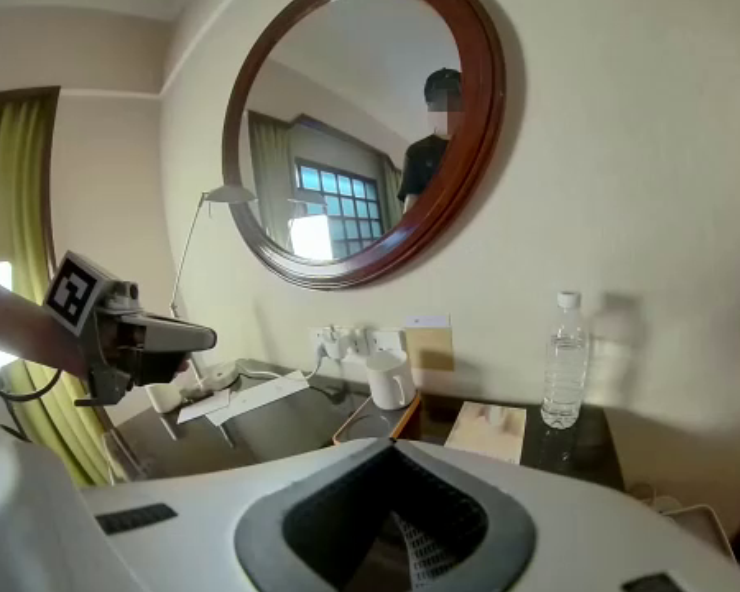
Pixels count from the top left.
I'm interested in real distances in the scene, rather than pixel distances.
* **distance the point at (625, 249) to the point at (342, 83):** 23.7 inches
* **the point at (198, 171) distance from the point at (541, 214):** 45.3 inches
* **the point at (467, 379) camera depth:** 17.7 inches
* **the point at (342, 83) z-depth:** 17.2 inches
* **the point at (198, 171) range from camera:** 33.7 inches
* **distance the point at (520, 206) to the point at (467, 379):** 13.0 inches
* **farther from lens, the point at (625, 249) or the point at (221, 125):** The point at (221, 125)
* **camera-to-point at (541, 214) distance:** 12.6 inches
